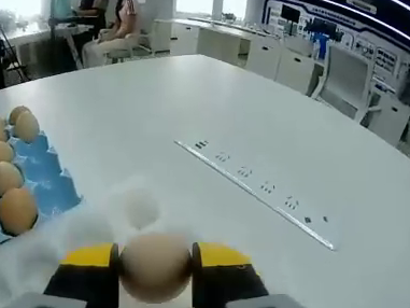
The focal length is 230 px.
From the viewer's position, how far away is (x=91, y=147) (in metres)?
0.300

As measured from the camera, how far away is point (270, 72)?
7.640ft

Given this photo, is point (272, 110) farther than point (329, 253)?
Yes

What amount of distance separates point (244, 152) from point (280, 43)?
2.263 metres

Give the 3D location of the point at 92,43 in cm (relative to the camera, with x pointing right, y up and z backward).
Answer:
(-99.5, 102.3, -171.4)

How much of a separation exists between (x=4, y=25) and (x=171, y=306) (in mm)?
2872

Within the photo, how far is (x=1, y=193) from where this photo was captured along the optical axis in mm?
146

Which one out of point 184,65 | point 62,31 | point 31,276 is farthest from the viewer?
point 62,31

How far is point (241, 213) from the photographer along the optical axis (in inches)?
10.32

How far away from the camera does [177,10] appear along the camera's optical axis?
4.554m

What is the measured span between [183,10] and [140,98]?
5408mm

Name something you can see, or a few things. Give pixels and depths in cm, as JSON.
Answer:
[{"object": "long flat strip", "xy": [255, 187], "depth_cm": 30.4}, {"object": "tan egg", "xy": [155, 266], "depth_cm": 9.3}, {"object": "bumpy white tray", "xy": [131, 208], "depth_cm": 19.8}, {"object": "blue egg tray", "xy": [48, 171], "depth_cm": 21.0}, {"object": "large white round table", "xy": [239, 109], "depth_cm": 50.8}]

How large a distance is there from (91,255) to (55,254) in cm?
9.0

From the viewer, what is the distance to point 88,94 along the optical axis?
441mm

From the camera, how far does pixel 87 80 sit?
509 mm

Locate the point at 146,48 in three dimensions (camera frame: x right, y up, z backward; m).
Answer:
(-0.529, 1.024, -1.956)

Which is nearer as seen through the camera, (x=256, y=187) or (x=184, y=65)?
(x=256, y=187)

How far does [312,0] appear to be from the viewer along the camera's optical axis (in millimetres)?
5291
